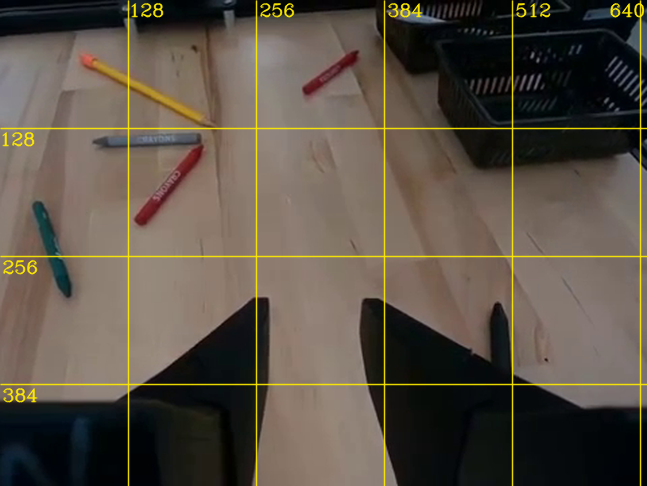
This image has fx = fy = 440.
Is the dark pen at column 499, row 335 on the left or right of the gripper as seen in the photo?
right

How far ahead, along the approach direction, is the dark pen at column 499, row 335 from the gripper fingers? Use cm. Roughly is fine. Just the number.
12

